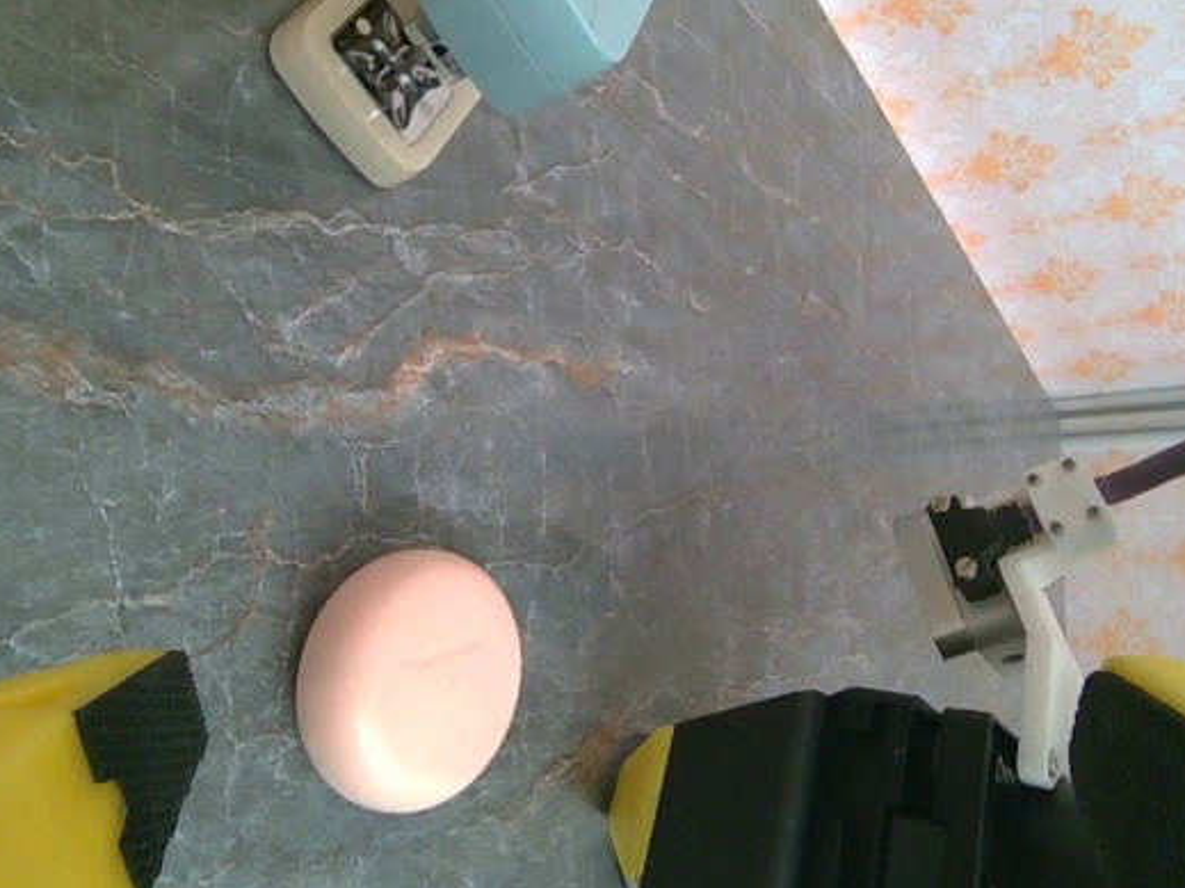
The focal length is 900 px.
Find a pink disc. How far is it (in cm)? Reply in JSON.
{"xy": [412, 658], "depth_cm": 16.7}
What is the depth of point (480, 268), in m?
0.22
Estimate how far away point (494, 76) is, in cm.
16.7
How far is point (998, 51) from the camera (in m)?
0.48
